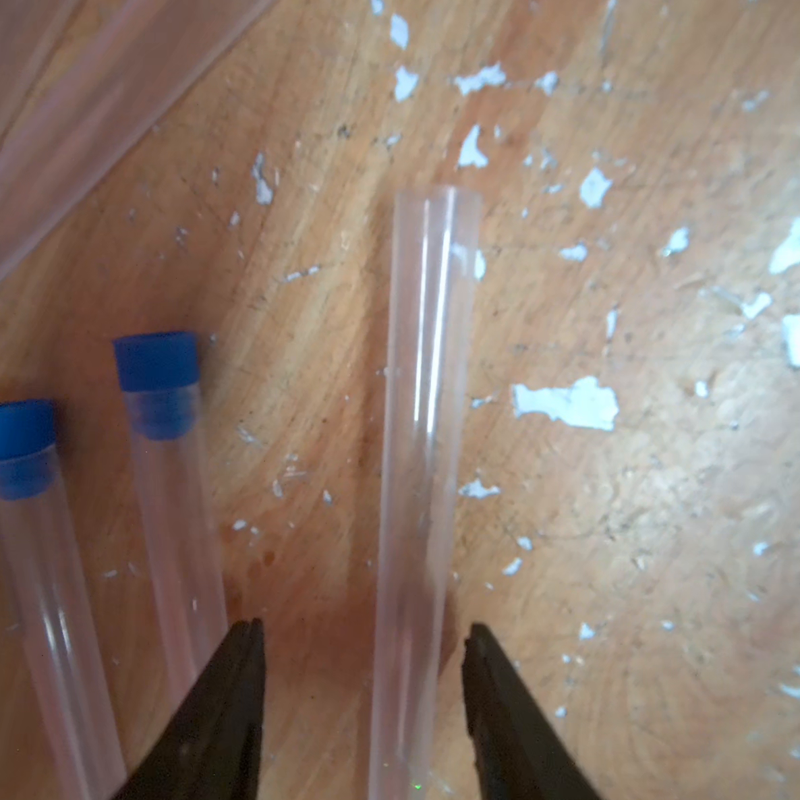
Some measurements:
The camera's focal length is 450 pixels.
Prompt: Scanning the image from left to right, is the test tube located at <435, 217> passed before the blue stopper located at <12, 428>?
Response: no

Prompt: Which way should I push the test tube located at <435, 217> to get it farther from the blue stopper located at <12, 428>: right or left, from the camera's view?
Response: right

Prompt: If a horizontal line swept up the image from its bottom edge, which would it touch first, the blue stopper located at <12, 428> or the test tube located at <435, 217>?
Response: the blue stopper

